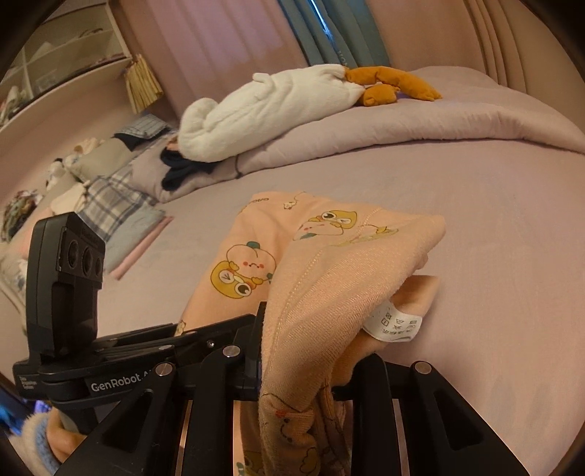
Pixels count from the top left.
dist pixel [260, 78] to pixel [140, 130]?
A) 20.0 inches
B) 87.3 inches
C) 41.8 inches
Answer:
C) 41.8 inches
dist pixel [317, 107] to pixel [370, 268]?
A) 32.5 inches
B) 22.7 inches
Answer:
B) 22.7 inches
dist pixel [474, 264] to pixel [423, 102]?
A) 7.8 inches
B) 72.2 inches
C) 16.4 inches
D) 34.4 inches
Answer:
C) 16.4 inches
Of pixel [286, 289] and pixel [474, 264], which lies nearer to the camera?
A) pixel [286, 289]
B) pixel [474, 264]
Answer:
A) pixel [286, 289]
